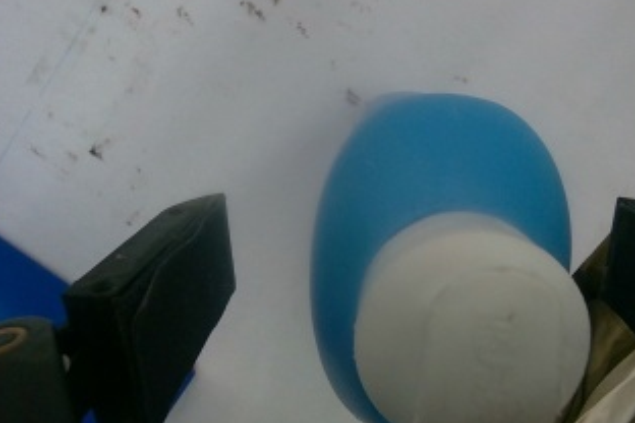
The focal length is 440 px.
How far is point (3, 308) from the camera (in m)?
0.214
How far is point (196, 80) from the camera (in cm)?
23.5
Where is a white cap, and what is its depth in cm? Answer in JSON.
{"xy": [473, 332], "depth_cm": 5.3}
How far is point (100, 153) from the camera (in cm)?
24.2
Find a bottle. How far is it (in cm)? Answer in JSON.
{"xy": [452, 314], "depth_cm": 5.3}
